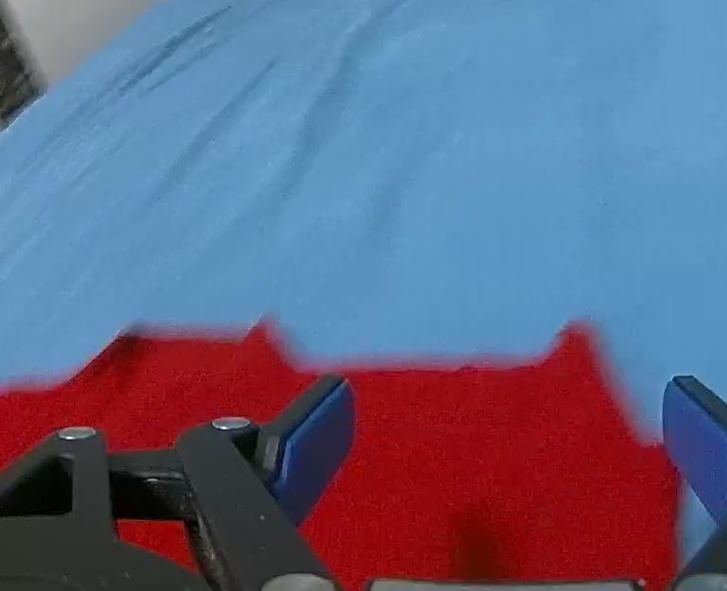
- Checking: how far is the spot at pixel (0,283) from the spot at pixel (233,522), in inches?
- 19.0 in
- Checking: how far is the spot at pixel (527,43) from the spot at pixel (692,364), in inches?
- 12.8 in
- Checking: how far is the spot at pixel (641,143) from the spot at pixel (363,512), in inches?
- 9.0 in
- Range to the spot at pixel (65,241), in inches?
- 19.4 in
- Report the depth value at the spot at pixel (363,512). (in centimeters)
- 23.1 cm
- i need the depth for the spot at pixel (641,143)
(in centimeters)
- 32.9 cm
